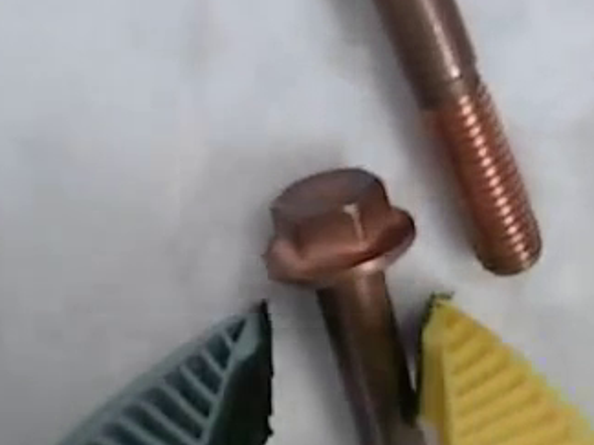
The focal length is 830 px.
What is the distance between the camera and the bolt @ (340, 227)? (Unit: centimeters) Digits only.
10.7
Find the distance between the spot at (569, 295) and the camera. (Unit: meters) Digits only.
0.128
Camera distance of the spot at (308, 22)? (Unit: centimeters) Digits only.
11.9
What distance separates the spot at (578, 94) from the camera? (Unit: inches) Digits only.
4.7
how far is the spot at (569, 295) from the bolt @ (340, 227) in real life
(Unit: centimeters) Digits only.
4.4
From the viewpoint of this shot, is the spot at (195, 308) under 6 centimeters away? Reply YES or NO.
NO
